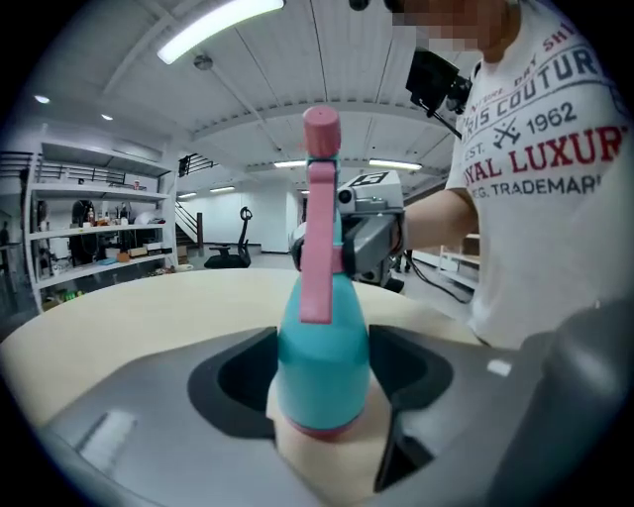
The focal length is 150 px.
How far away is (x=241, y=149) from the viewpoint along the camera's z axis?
2.848 metres

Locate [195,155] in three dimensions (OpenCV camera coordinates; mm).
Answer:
(-4462, -3517, 3824)

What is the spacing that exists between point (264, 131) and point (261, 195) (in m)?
2.896

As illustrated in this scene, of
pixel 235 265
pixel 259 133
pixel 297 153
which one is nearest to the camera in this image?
pixel 235 265

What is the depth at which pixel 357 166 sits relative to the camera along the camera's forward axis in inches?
140.73

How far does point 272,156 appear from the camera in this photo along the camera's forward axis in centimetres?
341.6

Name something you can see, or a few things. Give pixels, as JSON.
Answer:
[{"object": "pink trigger", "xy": [317, 248]}]

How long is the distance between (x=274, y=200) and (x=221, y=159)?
2250 millimetres

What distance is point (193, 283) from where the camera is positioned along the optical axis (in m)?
0.401

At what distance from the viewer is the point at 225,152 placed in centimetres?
289.8

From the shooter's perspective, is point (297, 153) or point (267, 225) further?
point (267, 225)

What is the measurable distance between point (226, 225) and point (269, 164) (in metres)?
2.986

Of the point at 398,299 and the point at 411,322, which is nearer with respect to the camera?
the point at 411,322

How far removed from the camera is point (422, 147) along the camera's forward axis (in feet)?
7.994

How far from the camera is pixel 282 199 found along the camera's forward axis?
4949mm

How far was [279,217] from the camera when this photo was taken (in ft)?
16.633

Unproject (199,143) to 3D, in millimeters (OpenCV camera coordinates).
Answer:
(-2524, -2324, 2167)

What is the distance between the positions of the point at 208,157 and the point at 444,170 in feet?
20.287
